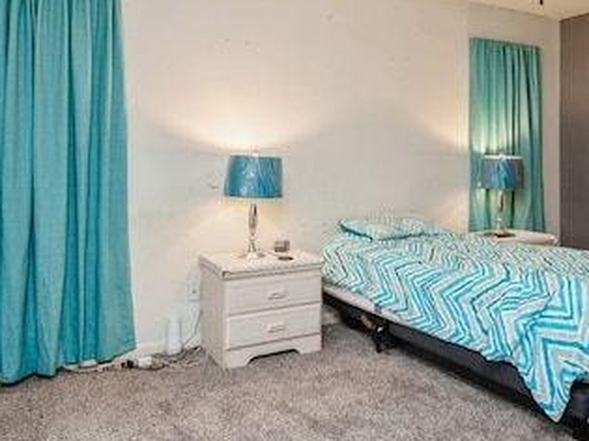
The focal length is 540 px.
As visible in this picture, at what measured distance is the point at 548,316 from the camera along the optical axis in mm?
2239

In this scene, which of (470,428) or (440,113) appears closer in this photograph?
(470,428)

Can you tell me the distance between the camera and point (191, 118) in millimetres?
3531

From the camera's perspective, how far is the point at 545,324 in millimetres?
2246

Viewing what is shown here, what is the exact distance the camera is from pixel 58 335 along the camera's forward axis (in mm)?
3203

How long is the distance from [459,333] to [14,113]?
8.52 ft

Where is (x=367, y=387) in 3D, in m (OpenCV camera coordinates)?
(0.39, 0.86, 2.90)

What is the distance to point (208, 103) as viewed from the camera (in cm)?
357

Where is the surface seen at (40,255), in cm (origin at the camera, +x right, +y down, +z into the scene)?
(-135, 17, 310)

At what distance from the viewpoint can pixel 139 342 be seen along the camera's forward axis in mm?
3486

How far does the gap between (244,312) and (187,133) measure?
1200 mm

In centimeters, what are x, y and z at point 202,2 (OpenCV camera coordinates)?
(-59, -143, 349)

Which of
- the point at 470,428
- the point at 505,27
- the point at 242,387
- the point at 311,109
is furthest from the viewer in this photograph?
the point at 505,27

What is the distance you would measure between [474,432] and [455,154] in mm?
2673

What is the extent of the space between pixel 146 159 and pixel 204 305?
3.19 ft

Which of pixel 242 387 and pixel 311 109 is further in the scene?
pixel 311 109

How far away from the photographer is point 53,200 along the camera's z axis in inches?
122

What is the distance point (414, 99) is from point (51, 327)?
9.84 feet

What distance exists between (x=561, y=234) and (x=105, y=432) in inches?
173

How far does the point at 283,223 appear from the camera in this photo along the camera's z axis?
12.7 feet

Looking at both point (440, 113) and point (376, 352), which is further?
point (440, 113)

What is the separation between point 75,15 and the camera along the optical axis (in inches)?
123

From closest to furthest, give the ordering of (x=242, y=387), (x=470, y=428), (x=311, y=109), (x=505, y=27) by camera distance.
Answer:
(x=470, y=428) → (x=242, y=387) → (x=311, y=109) → (x=505, y=27)
